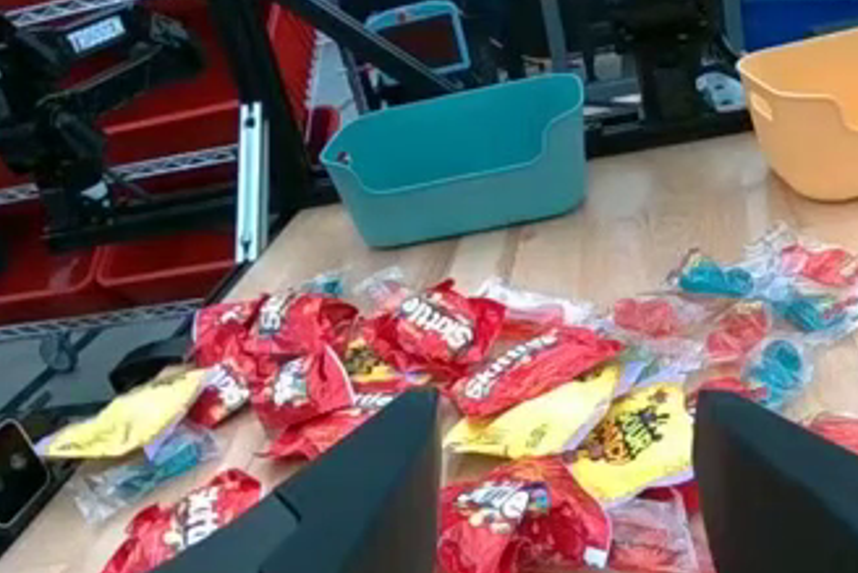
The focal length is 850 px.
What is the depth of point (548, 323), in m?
0.480
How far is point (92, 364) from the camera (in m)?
2.423
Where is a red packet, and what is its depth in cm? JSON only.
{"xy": [555, 357], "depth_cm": 42.6}
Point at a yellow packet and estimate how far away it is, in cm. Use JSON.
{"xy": [103, 438], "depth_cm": 44.6}
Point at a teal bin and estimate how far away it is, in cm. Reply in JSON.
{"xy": [498, 171], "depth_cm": 60.8}
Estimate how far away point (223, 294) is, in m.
0.661
